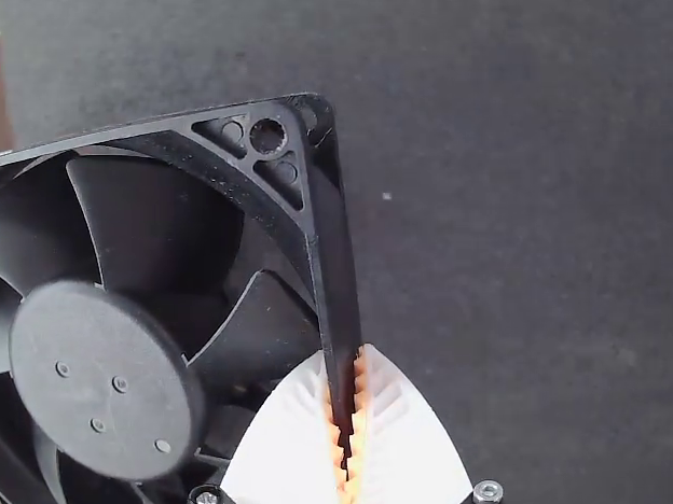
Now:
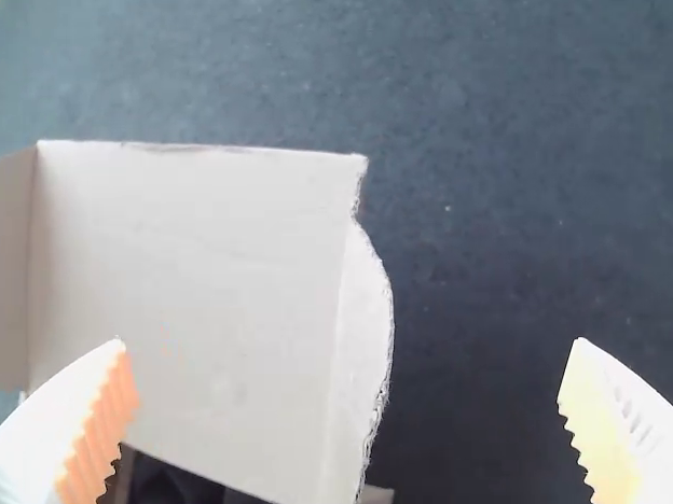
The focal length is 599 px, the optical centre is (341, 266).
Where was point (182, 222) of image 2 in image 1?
out of view
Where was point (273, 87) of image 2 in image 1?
[13, 36]
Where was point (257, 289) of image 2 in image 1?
out of view
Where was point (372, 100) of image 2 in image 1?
[72, 13]
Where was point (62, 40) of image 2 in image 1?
out of view
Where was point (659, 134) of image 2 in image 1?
out of view
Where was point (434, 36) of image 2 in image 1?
out of view
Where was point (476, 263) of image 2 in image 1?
[149, 87]
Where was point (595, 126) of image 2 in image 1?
out of view
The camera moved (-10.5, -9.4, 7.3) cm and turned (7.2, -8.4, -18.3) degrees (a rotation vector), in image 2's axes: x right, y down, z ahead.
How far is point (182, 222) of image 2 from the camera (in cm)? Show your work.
In image 1: out of view, so can't triangulate
Depth by eye ≈ 21.5 cm
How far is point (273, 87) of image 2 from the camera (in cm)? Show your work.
In image 1: (13, 36)
Lens distortion: too large to triangulate
Depth by eye ≈ 37.1 cm
